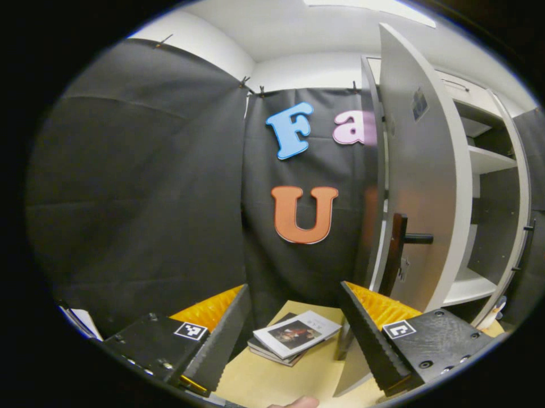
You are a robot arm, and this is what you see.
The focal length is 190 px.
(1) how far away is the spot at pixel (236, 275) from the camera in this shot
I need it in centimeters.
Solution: 82.3
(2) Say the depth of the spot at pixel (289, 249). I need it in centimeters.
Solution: 89.2
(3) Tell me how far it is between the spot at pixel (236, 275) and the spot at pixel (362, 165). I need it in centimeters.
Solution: 86.4
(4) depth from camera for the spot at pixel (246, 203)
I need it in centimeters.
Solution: 91.6
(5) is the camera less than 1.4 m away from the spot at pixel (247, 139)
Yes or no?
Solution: yes
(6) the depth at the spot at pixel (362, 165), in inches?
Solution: 30.1
